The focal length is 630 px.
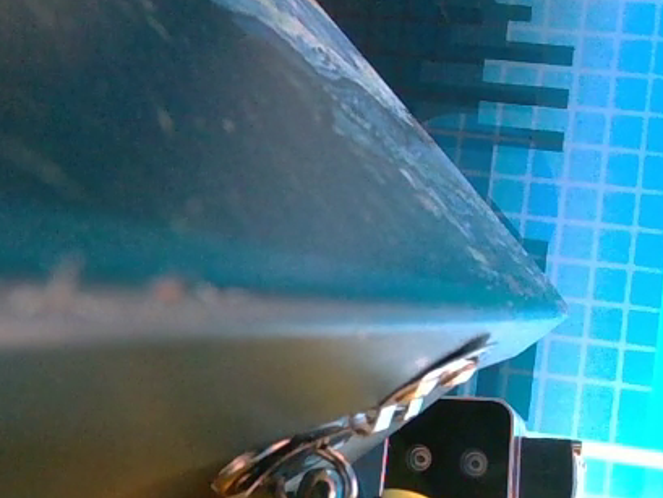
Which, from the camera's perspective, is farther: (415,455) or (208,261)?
(415,455)

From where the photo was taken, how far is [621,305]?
1.973 feet

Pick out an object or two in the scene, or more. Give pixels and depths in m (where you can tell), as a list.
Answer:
- box (98, 154): 0.047 m
- small ring (346, 471)
- twisted wire (414, 393)

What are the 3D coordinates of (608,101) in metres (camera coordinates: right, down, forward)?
(0.271, -0.143, 0.630)

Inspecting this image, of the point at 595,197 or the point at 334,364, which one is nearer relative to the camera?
the point at 334,364

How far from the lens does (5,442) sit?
4.2 centimetres

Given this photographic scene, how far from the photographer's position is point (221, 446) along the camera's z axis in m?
0.07

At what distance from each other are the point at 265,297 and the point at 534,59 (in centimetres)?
65.4

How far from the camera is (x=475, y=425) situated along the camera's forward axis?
0.20 meters

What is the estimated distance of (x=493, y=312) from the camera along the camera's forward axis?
95 millimetres

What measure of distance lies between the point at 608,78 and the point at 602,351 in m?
0.27

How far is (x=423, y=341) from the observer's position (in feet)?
0.26

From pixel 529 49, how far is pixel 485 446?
0.54 m

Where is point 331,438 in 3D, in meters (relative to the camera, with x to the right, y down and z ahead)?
(0.000, 0.026, 0.085)

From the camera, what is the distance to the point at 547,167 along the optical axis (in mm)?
627

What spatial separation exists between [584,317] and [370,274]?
23.20 inches

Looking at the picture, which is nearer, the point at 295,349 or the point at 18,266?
the point at 18,266

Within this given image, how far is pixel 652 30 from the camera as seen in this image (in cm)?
63.6
